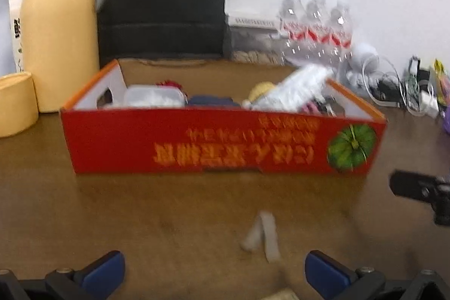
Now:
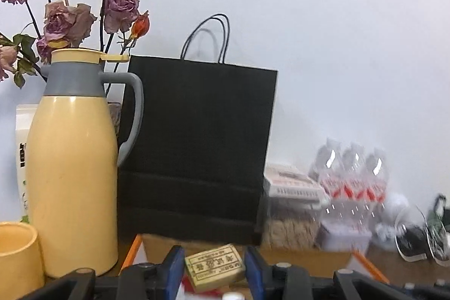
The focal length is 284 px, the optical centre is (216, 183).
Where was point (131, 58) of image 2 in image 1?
out of view
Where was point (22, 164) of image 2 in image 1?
[17, 36]
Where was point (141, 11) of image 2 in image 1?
out of view
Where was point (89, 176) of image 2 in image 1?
[72, 20]
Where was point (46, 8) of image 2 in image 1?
out of view
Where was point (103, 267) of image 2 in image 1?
hidden
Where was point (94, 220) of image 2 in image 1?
[78, 55]
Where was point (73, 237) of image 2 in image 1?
[61, 71]
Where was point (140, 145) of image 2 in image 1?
[116, 3]
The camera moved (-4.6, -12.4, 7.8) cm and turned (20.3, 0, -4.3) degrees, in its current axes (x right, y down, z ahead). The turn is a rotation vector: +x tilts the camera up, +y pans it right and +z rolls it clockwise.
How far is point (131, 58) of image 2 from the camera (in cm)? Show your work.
Same point in image 1: out of view, so can't triangulate
Estimated depth ≈ 43.4 cm
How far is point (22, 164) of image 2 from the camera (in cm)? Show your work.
Same point in image 1: (17, 36)
Lens distortion: too large to triangulate
Estimated depth ≈ 38.5 cm
